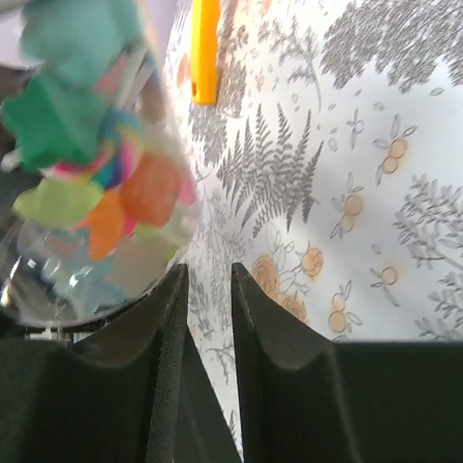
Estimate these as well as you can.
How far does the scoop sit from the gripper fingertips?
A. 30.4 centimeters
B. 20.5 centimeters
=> A
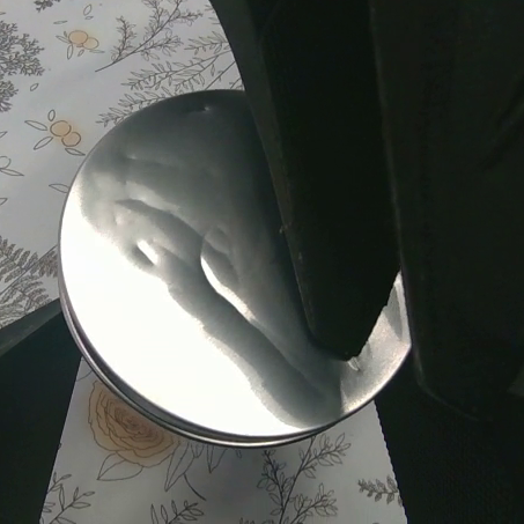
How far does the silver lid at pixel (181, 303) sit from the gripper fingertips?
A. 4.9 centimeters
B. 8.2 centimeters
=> A
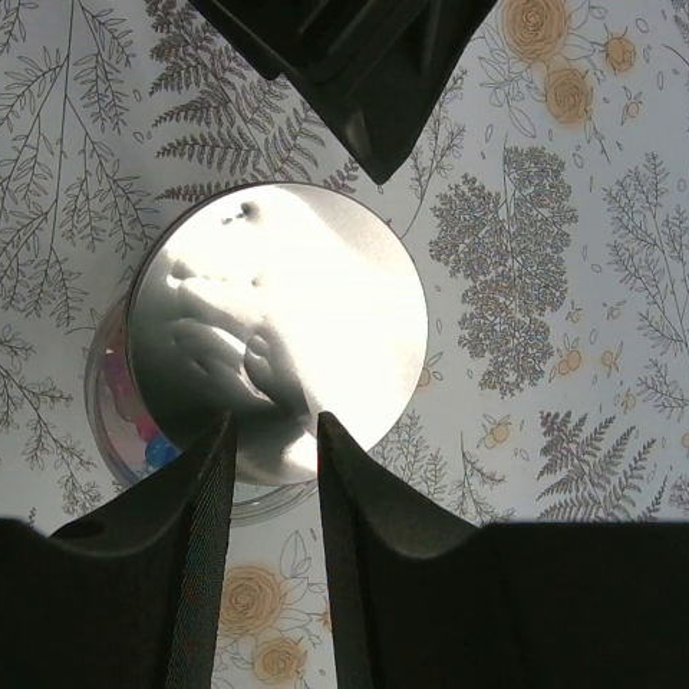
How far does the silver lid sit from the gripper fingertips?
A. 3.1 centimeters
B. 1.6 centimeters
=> A
